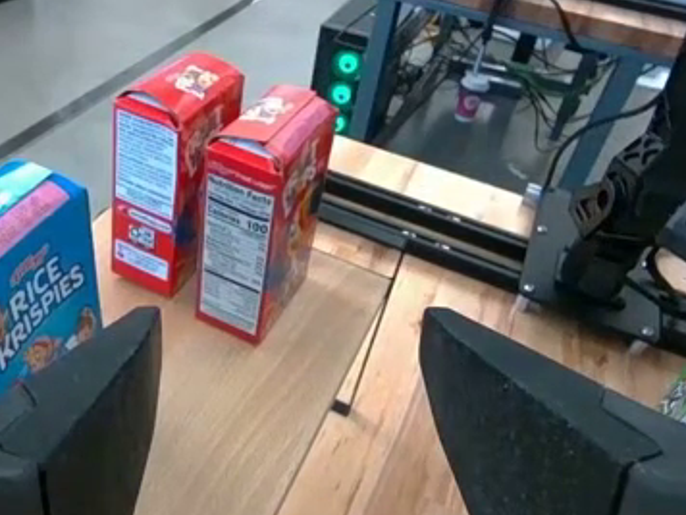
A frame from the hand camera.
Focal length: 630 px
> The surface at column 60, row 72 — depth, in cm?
260.9 centimeters
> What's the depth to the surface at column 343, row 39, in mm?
2066 millimeters
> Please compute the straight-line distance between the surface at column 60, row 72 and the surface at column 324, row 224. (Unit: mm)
2416 millimeters
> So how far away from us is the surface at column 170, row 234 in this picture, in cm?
33.2 centimeters
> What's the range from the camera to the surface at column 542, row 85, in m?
2.673 meters
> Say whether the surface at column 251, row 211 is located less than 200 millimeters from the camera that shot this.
No
